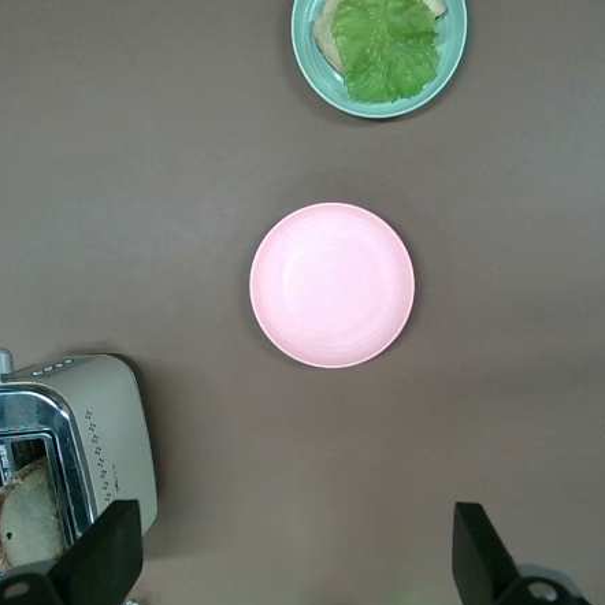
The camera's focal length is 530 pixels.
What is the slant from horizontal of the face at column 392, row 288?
23 deg
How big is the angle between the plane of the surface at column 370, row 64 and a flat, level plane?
24 deg
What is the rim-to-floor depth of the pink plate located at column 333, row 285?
1.6 centimeters
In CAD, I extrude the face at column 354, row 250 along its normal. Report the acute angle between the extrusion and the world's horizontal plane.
88 deg
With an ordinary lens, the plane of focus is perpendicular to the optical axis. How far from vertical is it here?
83 deg
